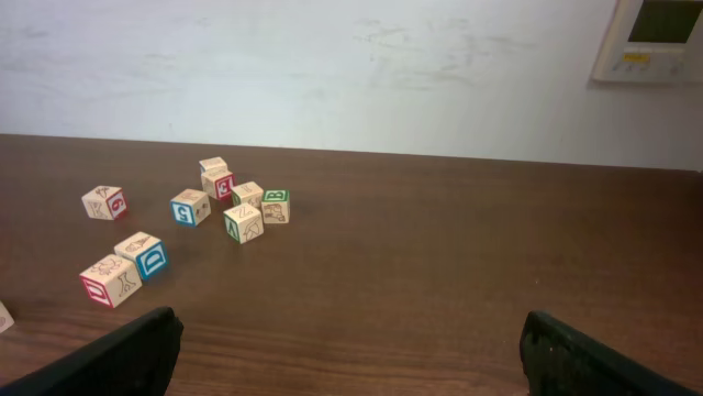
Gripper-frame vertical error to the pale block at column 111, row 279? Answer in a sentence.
You'd move 0.117m down.
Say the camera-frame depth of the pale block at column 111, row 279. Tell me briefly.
0.299m, roughly.
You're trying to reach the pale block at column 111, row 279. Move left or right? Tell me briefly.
Hmm, left.
